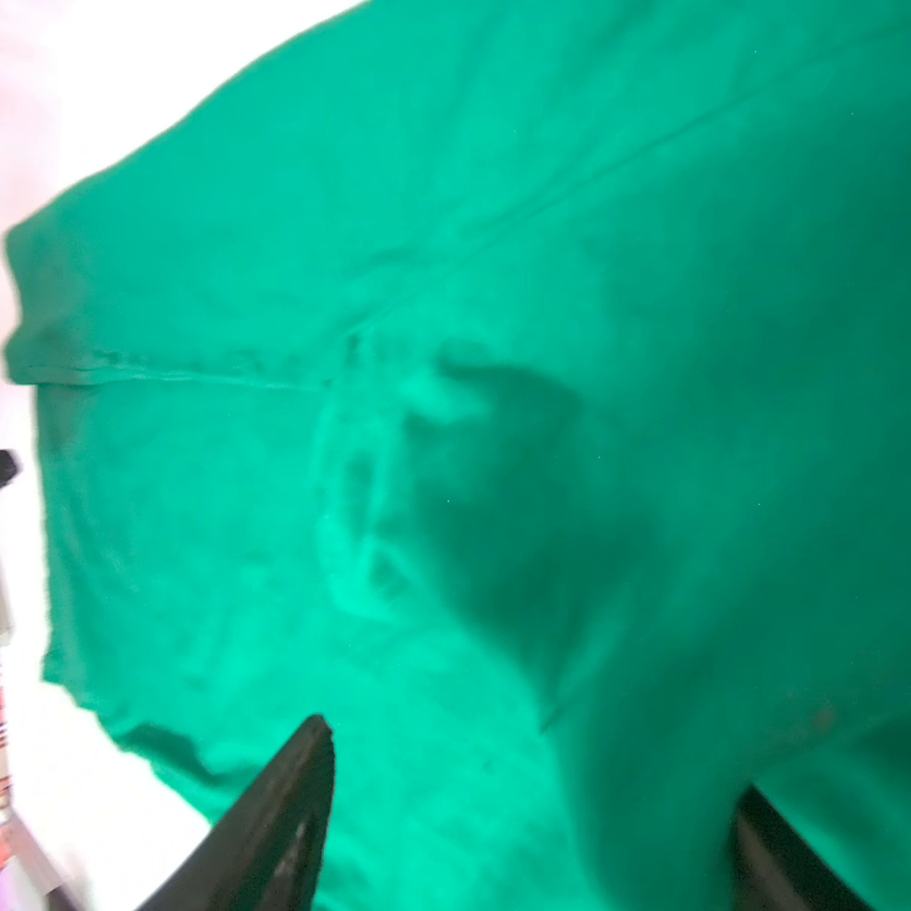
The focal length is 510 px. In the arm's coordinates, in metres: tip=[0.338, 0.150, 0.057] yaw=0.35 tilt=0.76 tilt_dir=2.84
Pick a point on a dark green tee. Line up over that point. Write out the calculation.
Dark green tee: at (643, 381)
Spot straight below the gripper: (585, 664)
Offset right in the picture ≈ 0.016 m
Offset up in the picture ≈ 0.064 m
Picture right, in the arm's axes = (cos(yaw), sin(yaw)) = (cos(0.35), sin(0.35)) = (0.939, 0.343)
Picture up, in the arm's axes = (-sin(yaw), cos(yaw)) = (-0.343, 0.939)
Move = offset right × picture right + offset up × picture up = 0.016 × (0.939, 0.343) + 0.064 × (-0.343, 0.939) = (-0.007, 0.066) m
Goal = tip + move = (0.338, 0.150) + (-0.007, 0.066) = (0.331, 0.216) m
Length of the move = √((-0.007)² + 0.066²) = 0.066 m
Lined up before moving (within 0.02 m)? 0.066 ≥ 0.02, so no
